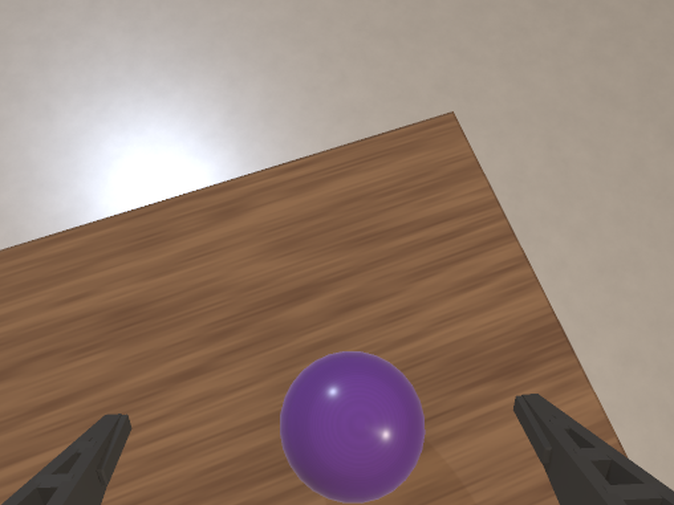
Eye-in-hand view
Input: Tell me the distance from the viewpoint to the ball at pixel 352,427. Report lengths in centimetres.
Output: Looks like 11.7 centimetres.
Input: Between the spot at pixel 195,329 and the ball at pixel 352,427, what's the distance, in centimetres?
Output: Estimated: 6.8 centimetres.
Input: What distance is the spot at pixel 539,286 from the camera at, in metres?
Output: That's 0.174 metres.
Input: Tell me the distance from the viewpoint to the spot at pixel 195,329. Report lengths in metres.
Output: About 0.160 metres.
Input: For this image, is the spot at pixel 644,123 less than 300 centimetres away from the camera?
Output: yes
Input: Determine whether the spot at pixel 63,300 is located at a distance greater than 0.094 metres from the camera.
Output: yes
